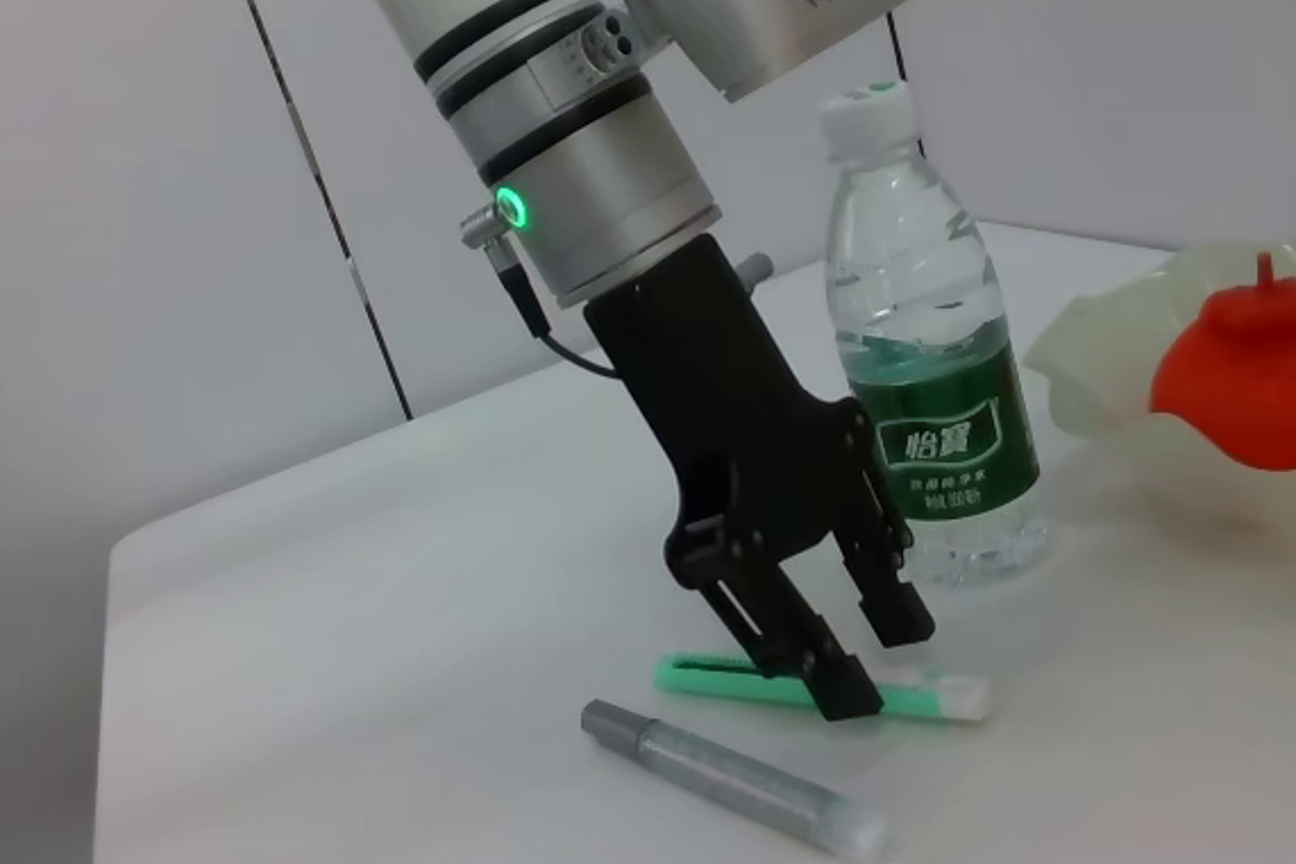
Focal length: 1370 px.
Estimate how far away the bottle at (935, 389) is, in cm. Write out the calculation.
True size: about 17.9 cm
Edge pixels: (865, 90), (980, 580)
Size in the image = sqrt((980 - 865)^2 + (580 - 90)^2) = 503 px
Distance from the camera = focal length * true size / size in the image = 1370 * 17.9 / 503 = 48.8 cm
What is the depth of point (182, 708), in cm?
58.5
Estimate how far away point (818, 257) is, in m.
0.999
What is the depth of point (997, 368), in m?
0.467
